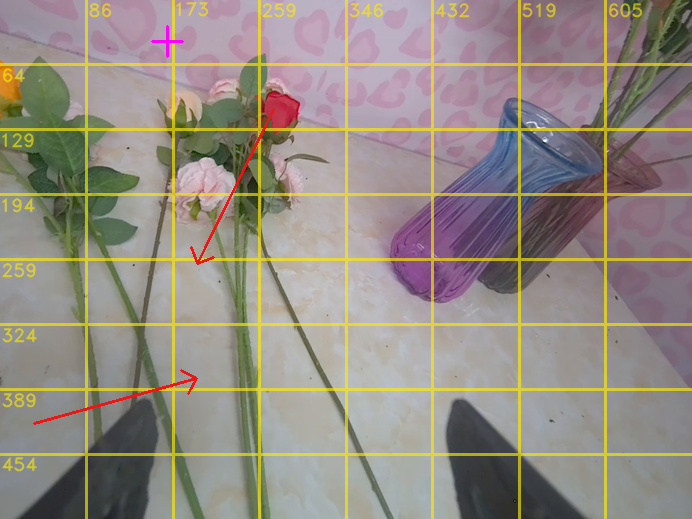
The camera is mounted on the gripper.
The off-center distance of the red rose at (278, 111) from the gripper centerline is 1.8 cm to the left.
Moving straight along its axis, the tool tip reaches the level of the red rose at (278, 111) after 38.2 cm.
